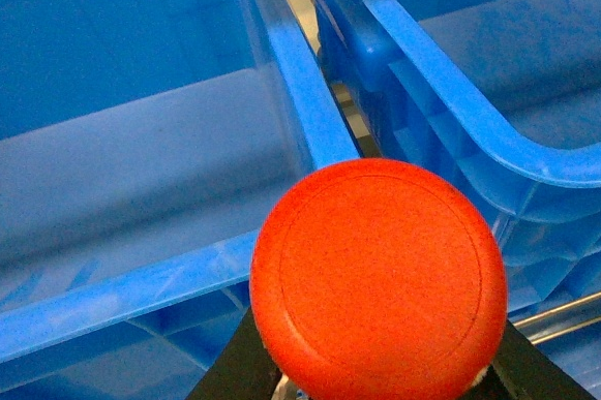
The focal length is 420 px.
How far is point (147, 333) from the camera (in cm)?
13.2
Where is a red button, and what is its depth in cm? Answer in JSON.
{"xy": [380, 280], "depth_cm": 6.1}
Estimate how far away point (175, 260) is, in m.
0.124
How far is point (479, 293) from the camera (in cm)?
6.1
